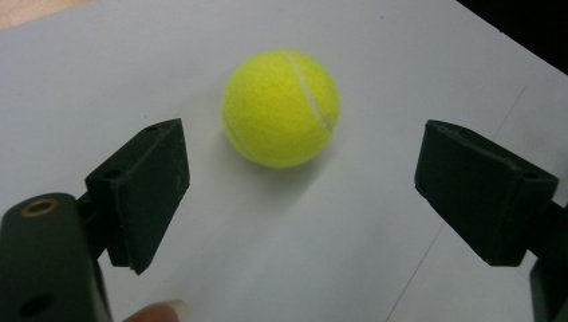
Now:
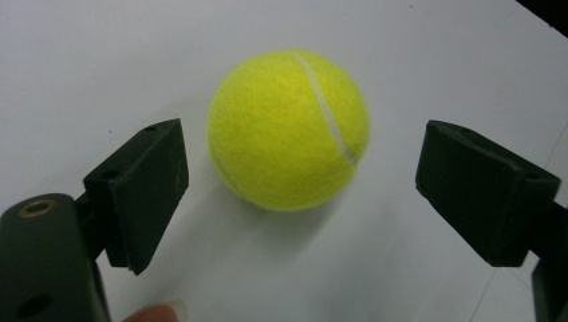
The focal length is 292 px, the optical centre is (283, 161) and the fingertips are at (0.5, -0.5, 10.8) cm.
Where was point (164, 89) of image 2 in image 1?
[175, 88]
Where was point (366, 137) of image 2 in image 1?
[336, 109]
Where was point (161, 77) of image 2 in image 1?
[173, 79]
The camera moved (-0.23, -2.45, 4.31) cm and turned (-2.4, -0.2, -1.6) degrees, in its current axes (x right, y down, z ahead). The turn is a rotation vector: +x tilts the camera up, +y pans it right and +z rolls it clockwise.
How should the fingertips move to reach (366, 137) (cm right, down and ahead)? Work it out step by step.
Match in image 1: (336, 109)
Lens distortion: small
With the camera's turn undone = (336, 109) rotated by (2.4, 0.2, 1.6) degrees = (339, 98)
Parallax in y = 98 − 137 = -39 px
Pixels from centre = 98 − 161 = -63 px
Depth = (focal length × move down − pixels from centre × move ahead) / parallax = (292 × (-2.45) − (-63) × 4.31) / (-39) = (-715.4 − (-271.53)) / (-39) = -443.87 / (-39) = 11.4 cm
Right of the camera = (x − centre x) × depth / focal length = (366 − 283) × 11.4 / 292 = 3.2 cm
Down from the camera = (y − centre y) × depth / focal length = (137 − 161) × 11.4 / 292 = -0.9 cm
From the fingertips = (right, down, depth) − fingertips = (3.2, -0.9, 11.4) − (0.5, -0.5, 10.8) = (2.7, -0.4, 0.6) cm
Would closing now pinch that exact spot? maybe
